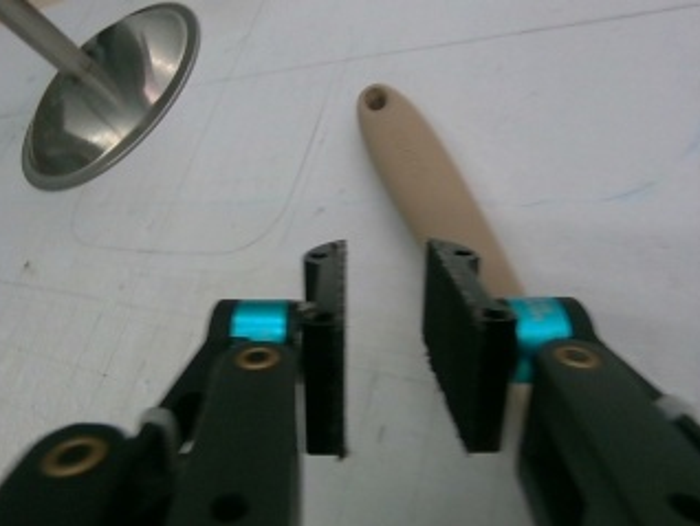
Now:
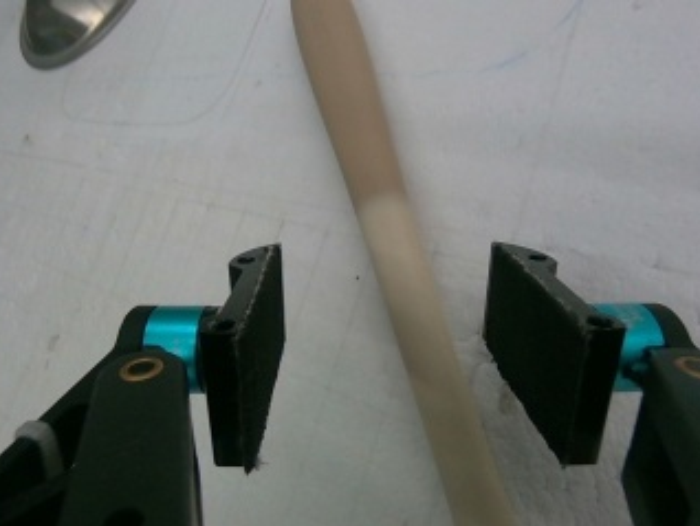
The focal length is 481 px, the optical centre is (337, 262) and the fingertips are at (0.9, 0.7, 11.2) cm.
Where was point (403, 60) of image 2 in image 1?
[501, 187]
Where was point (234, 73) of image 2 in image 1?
[288, 199]
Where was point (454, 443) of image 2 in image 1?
out of view
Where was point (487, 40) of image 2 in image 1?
[600, 168]
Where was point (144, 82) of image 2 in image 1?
[174, 207]
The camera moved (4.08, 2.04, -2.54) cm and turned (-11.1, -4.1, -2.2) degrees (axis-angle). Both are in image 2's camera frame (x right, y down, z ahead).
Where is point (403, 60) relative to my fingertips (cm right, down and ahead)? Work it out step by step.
Same point in image 1: (501, 187)
Lens distortion: small
With the camera's turn undone = (501, 187) rotated by (11.1, 4.1, 2.2) degrees = (555, 91)
Disparity in x = 555 - 403 = 152 px
Pixels from centre = 555 - 337 = 218 px
Depth = (focal length * move right - pixels from centre * move ahead) / disparity = (481 * 4.08 - 218 * (-2.54)) / 152 = (1962.48 - (-553.72)) / 152 = 2516.2 / 152 = 16.6 cm
Right of the camera = (x - centre x) * depth / focal length = (403 - 337) * 16.6 / 481 = 2.3 cm
Down from the camera = (y - centre y) * depth / focal length = (60 - 262) * 16.6 / 481 = -7.0 cm
From the fingertips = (right, down, depth) - fingertips = (2.3, -7.0, 16.6) - (0.9, 0.7, 11.2) = (1.4, -7.7, 5.4) cm
Between the fingers? no
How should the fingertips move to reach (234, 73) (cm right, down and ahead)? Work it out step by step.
Same point in image 1: (288, 199)
Lens distortion: small
With the camera's turn undone = (288, 199) rotated by (11.1, 4.1, 2.2) degrees = (326, 100)
Disparity in x = 326 - 234 = 92 px
Pixels from centre = 326 - 337 = -11 px
Depth = (focal length * move right - pixels from centre * move ahead) / disparity = (481 * 4.08 - (-11) * (-2.54)) / 92 = (1962.48 - 27.94) / 92 = 1934.54 / 92 = 21.0 cm
Right of the camera = (x - centre x) * depth / focal length = (234 - 337) * 21.0 / 481 = -4.5 cm
Down from the camera = (y - centre y) * depth / focal length = (73 - 262) * 21.0 / 481 = -8.3 cm
From the fingertips = (right, down, depth) - fingertips = (-4.5, -8.3, 21.0) - (0.9, 0.7, 11.2) = (-5.4, -9.0, 9.8) cm
Between the fingers? no
